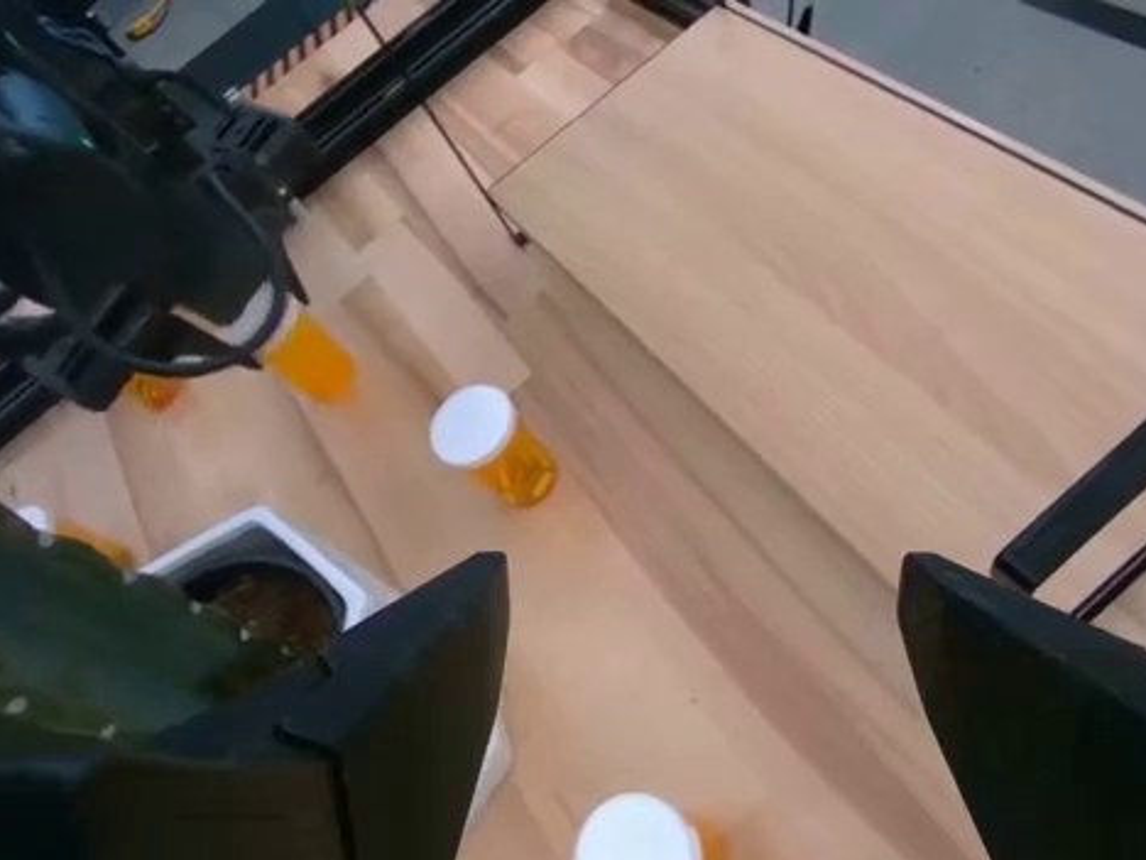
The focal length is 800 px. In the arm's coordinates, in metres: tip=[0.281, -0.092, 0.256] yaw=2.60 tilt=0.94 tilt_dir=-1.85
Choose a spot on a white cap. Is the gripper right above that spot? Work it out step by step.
White cap: pixel (635, 846)
Going straight down, the gripper lands at: (883, 804)
Offset right in the picture ≈ -0.083 m
Offset up in the picture ≈ -0.019 m
Picture right, in the arm's axes = (cos(yaw), sin(yaw)) = (cos(2.60), sin(2.60)) = (-0.857, 0.516)
Picture up, in the arm's axes = (-sin(yaw), cos(yaw)) = (-0.516, -0.857)
Move = offset right · picture right + offset up · picture up = -0.083 · (-0.857, 0.516) + (-0.019) · (-0.516, -0.857) = (0.081, -0.027) m
Goal = tip + move = (0.281, -0.092) + (0.081, -0.027) = (0.362, -0.119) m
Length of the move = √(0.081² + (-0.027)²) = 0.085 m
Lined up (within 0.02 m)? 0.085 ≥ 0.02, so no
